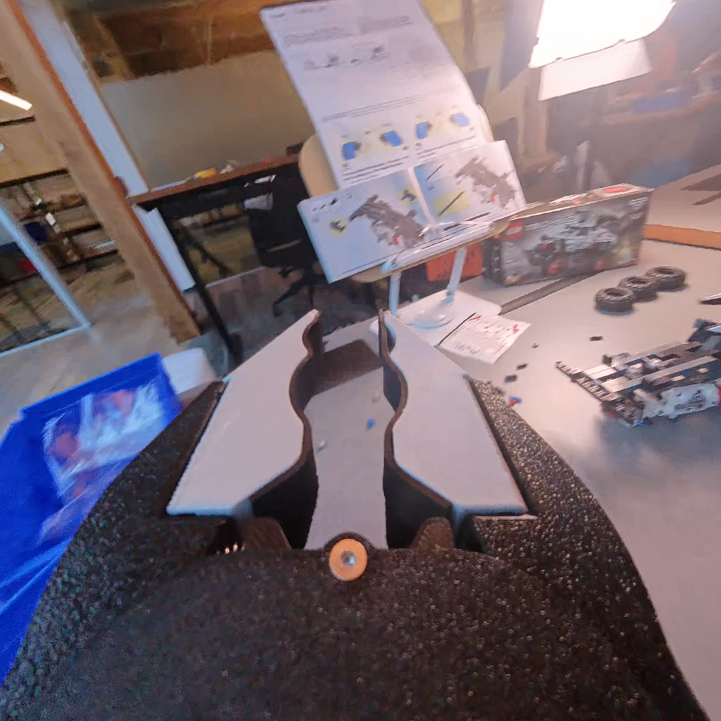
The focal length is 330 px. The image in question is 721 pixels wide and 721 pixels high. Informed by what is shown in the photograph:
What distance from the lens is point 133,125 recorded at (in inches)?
115.75

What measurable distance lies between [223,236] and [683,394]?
16.666 feet

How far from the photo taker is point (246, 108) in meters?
3.258

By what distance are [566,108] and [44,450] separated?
3.787 ft

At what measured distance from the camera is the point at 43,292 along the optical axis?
13.936ft

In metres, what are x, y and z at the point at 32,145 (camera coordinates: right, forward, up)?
(-4.251, 4.150, 2.787)

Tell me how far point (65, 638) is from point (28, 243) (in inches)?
168.74

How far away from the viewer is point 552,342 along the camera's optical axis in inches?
20.98

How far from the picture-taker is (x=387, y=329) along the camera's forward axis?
12.3cm

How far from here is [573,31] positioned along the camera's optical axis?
57.4 centimetres

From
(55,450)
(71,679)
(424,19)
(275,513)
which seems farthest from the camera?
(424,19)

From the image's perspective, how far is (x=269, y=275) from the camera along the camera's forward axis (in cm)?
355.0

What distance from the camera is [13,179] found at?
4.169 meters

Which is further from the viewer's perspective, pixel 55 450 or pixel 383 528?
pixel 55 450

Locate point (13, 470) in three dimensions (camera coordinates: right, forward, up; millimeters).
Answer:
(-459, 436, -144)

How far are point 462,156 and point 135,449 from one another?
68.1cm

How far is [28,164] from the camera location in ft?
13.732

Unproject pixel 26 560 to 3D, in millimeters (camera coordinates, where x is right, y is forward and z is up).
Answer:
(-382, 381, -228)

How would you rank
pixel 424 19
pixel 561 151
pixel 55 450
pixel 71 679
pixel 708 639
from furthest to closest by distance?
pixel 561 151, pixel 424 19, pixel 55 450, pixel 708 639, pixel 71 679

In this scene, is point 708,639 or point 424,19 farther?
point 424,19

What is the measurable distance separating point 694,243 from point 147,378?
1.104 m

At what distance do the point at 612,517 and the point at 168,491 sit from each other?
38.5cm
